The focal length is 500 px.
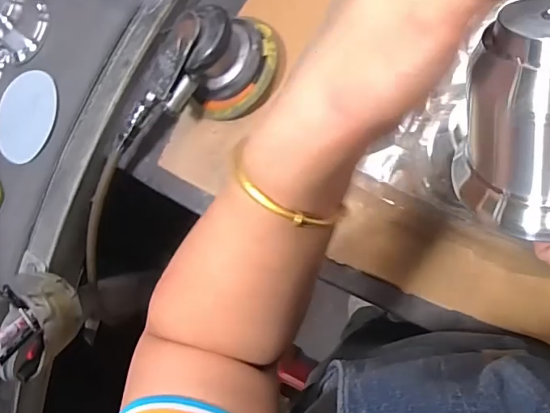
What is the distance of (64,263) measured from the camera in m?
0.629

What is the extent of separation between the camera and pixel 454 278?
0.474 metres

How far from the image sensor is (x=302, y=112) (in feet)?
0.613

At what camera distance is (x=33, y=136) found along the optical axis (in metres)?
0.588

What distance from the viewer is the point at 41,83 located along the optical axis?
0.590 meters

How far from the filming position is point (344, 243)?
20.14 inches

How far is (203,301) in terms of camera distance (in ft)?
0.839

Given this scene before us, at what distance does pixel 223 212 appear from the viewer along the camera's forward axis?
0.240 metres
